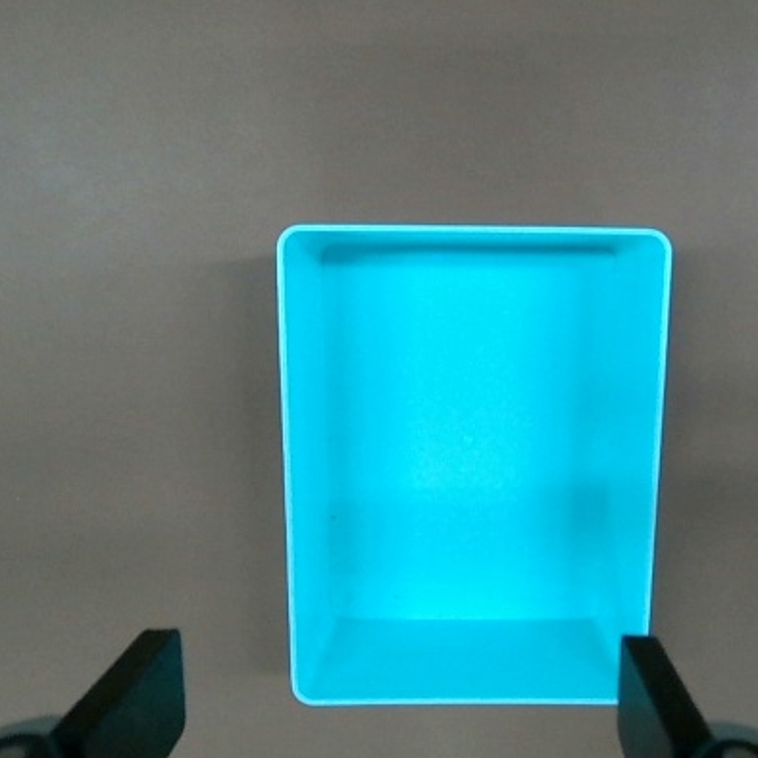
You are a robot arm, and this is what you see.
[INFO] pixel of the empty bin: (476, 476)
